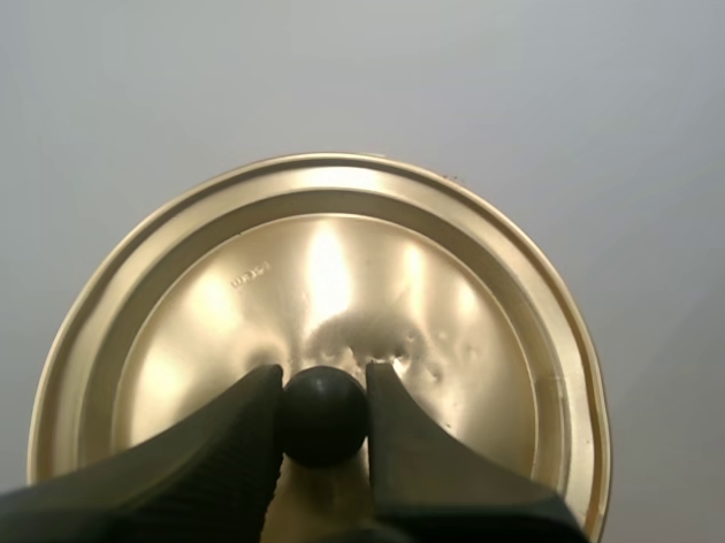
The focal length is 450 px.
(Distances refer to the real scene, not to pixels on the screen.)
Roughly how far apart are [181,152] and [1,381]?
212 mm

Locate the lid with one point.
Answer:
[332,284]

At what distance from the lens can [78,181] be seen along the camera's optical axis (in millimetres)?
348

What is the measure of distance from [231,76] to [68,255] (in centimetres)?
18.9

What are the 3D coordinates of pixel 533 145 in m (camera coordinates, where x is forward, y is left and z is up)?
(0.371, -0.143, 0.106)

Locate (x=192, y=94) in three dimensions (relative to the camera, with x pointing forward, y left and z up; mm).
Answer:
(362, 137, 143)

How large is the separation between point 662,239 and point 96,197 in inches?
18.82

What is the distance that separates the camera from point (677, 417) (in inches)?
17.06

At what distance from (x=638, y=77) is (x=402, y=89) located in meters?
0.20

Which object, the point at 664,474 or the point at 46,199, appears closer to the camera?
the point at 46,199

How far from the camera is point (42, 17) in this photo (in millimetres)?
361

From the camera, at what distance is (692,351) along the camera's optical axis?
1.382 feet

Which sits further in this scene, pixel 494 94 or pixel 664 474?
pixel 664 474

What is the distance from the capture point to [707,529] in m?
0.47

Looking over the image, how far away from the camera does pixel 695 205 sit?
0.39m

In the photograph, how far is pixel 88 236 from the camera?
1.127 ft

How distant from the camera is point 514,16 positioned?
375 millimetres
